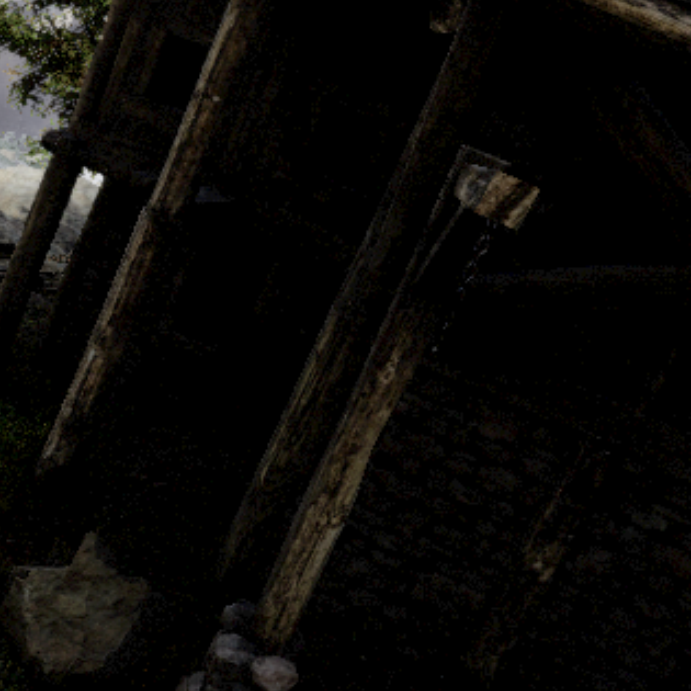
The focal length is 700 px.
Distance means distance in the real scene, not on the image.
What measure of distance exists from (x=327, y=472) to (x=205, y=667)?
1863mm

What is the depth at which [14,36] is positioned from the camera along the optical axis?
16.4m

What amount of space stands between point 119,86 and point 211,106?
3465 millimetres

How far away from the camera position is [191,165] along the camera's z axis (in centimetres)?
673

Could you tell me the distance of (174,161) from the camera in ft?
22.0

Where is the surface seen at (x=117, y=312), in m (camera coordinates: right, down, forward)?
(-2.39, -0.36, 7.16)

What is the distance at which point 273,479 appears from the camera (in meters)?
7.10

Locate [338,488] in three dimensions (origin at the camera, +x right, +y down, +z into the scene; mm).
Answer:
(-58, 898, 4620)

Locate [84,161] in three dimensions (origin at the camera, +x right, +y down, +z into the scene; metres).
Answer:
(-3.67, -2.60, 9.43)

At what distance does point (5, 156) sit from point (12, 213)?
28.7 m

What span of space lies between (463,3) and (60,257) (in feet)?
69.8

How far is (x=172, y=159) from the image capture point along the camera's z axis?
6.75 m

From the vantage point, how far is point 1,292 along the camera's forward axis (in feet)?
32.6

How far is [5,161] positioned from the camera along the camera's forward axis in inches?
1901

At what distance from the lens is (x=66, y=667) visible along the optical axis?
563 cm

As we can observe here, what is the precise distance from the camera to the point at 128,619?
6147 mm
